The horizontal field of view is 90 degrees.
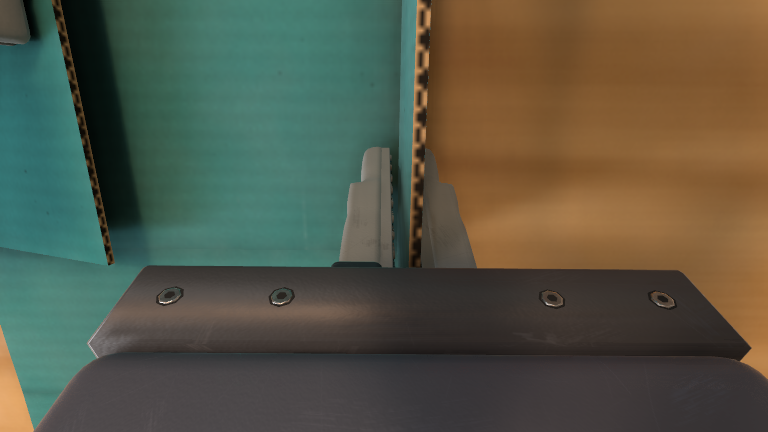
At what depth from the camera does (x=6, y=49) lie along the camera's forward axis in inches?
5.44

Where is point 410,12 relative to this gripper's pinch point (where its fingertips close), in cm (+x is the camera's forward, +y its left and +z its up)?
(-6.8, -0.1, 3.0)

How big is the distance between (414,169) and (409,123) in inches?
0.56

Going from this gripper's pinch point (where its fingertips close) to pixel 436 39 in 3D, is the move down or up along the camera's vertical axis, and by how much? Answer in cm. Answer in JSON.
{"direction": "up", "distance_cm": 5.0}

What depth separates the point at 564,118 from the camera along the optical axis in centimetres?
16.2

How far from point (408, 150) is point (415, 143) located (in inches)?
0.47

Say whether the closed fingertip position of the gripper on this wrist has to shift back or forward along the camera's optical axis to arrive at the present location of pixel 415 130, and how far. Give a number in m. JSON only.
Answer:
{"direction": "back", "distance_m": 0.078}

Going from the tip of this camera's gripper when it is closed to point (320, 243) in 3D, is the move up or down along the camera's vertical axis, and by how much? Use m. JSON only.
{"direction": "down", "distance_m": 0.033}

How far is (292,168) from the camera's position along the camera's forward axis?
166mm

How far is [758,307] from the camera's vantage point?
0.188m

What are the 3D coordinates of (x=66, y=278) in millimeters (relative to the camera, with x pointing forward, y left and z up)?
(181, 149, -29)

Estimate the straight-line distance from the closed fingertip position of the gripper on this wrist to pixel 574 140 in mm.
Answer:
77

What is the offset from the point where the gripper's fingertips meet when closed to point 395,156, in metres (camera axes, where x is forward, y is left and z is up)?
(0.002, 0.001, 0.005)

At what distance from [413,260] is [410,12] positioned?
61mm

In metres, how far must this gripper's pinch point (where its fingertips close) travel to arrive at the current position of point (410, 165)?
0.073

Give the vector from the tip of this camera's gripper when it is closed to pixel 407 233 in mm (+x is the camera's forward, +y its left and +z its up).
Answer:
(-64, 0, -24)

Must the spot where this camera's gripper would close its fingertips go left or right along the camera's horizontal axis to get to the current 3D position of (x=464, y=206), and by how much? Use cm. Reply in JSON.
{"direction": "right", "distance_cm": 3.0}

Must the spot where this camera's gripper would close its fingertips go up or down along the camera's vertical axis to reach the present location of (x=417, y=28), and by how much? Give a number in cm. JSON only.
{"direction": "up", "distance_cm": 1.8}

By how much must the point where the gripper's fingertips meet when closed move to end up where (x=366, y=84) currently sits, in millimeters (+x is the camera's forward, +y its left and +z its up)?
(-7, 13, 33)

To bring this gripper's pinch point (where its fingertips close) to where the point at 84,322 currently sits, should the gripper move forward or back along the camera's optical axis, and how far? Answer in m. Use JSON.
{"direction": "forward", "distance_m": 0.025}
